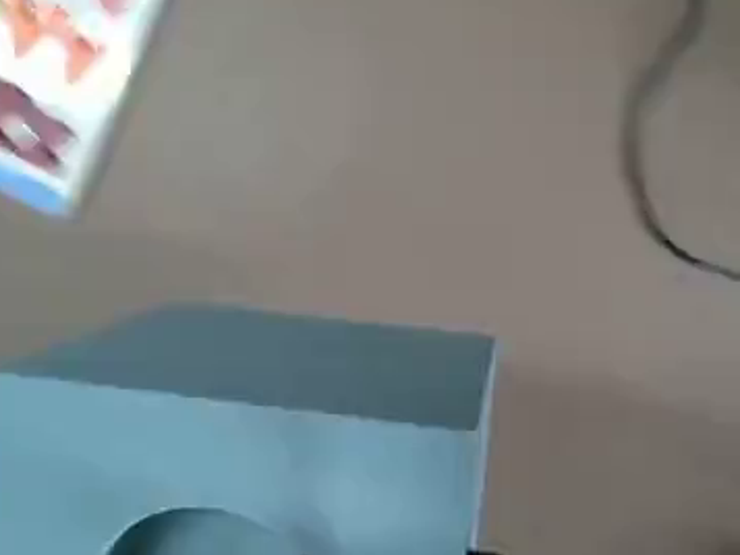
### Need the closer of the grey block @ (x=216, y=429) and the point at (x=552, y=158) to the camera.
The grey block @ (x=216, y=429).

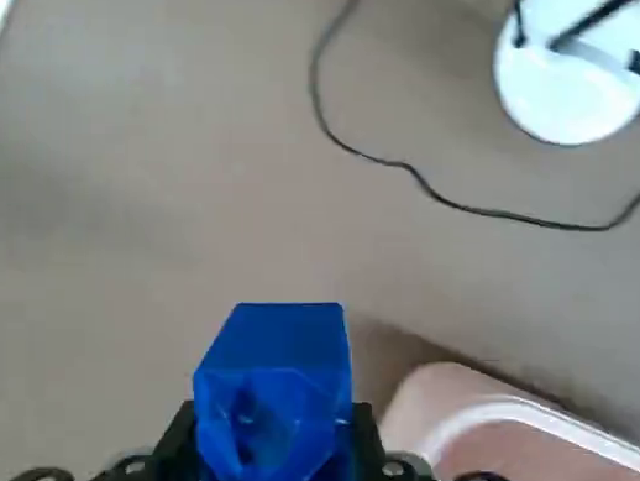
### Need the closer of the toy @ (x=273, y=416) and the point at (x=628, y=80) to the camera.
The toy @ (x=273, y=416).

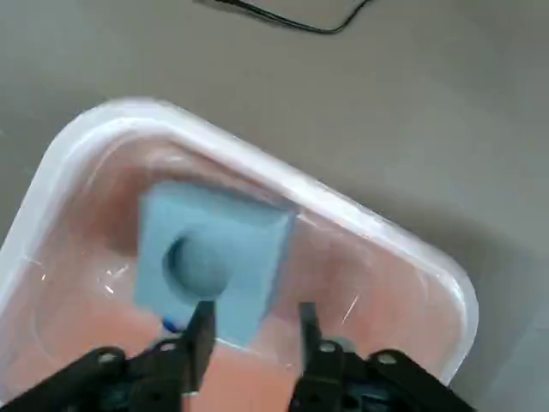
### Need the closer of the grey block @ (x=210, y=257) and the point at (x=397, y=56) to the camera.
The grey block @ (x=210, y=257).

